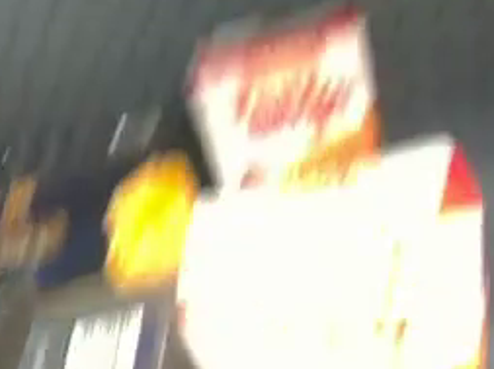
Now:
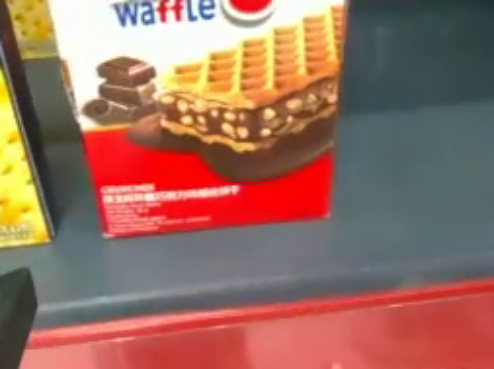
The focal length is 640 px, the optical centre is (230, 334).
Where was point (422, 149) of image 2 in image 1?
out of view
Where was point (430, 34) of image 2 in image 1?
out of view
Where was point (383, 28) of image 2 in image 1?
out of view
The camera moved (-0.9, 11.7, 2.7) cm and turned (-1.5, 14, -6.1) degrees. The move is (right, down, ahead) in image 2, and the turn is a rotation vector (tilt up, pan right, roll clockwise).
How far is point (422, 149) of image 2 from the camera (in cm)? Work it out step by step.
Match in image 1: out of view, so can't triangulate
Depth by eye ≈ 32.0 cm
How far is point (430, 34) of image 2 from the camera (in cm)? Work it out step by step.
Match in image 1: out of view, so can't triangulate
Depth by eye ≈ 42.7 cm
